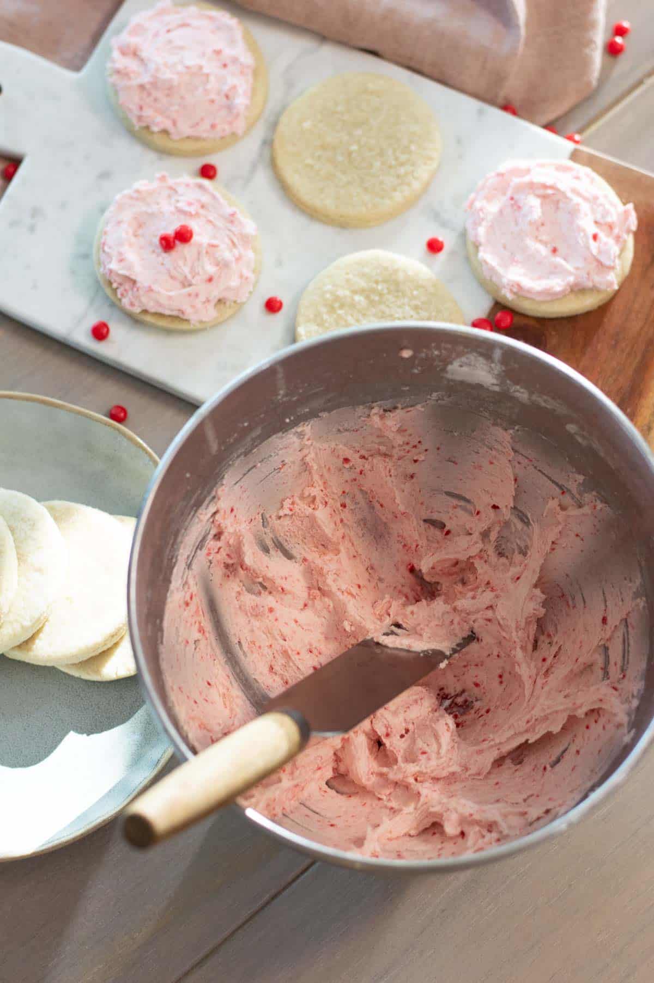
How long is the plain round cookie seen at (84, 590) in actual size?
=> 2.7 inches
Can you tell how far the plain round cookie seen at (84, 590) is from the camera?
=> 23.7 inches
